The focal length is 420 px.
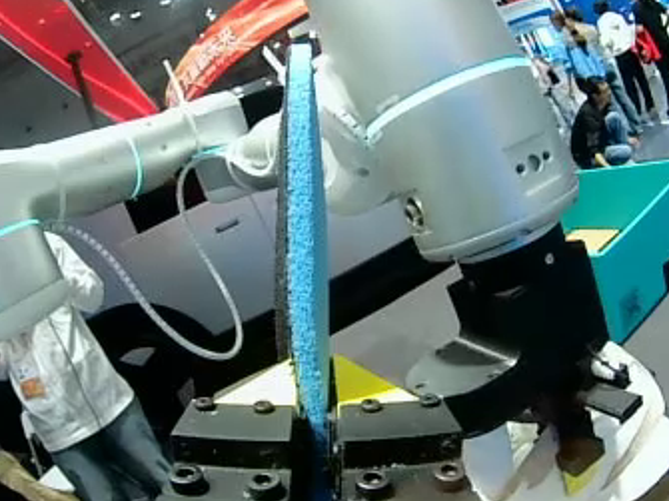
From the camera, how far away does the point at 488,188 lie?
17.2 cm

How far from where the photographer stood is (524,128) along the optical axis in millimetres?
168

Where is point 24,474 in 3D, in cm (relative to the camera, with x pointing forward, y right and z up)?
(137.4, -140.0, -109.6)

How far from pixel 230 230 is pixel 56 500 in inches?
73.51

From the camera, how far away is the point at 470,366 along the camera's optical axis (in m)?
0.202

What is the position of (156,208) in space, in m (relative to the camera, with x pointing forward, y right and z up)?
(2.505, -1.120, 0.250)

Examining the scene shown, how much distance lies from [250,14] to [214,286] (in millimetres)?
5681

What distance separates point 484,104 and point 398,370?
0.639m

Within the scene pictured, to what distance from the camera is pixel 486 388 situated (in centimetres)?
18.2

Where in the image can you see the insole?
(306, 248)

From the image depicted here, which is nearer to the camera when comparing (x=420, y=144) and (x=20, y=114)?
(x=420, y=144)

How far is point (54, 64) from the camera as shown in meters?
5.264

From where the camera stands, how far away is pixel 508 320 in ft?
0.618

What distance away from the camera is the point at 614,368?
17.8 centimetres

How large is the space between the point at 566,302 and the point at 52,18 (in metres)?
6.972

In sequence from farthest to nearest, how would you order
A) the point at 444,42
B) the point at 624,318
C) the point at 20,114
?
the point at 20,114, the point at 624,318, the point at 444,42

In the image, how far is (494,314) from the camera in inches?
7.80

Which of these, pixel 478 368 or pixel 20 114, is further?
pixel 20 114
